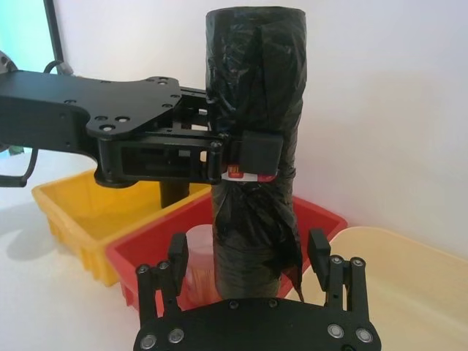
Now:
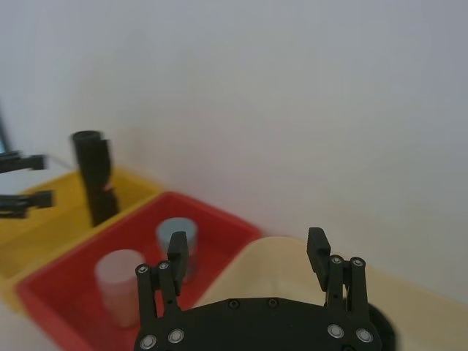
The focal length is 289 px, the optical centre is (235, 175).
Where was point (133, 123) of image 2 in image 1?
hidden
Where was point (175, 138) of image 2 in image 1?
hidden
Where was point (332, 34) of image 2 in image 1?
out of view
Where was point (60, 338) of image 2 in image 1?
hidden
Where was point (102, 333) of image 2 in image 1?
hidden
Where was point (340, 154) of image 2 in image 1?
out of view
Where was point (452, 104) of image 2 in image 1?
out of view
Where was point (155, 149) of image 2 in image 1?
hidden
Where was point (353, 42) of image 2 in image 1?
out of view
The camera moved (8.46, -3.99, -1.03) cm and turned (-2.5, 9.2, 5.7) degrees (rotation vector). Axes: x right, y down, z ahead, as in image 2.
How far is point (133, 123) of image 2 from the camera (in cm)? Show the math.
In image 1: hidden, so can't triangulate
Depth by eye ~ 44.8 cm
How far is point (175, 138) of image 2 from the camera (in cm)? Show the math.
In image 1: hidden, so can't triangulate
Depth by eye ~ 41.8 cm
